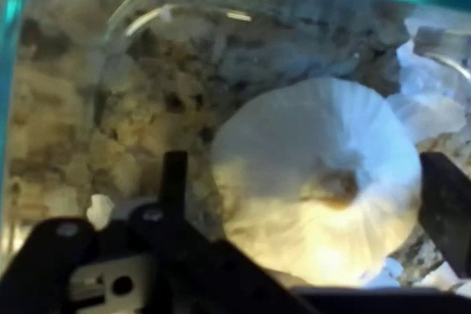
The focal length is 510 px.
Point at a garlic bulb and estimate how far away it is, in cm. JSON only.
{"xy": [315, 154], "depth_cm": 13.8}
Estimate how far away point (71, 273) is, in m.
0.099
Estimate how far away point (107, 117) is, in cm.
16.4
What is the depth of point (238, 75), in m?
0.162
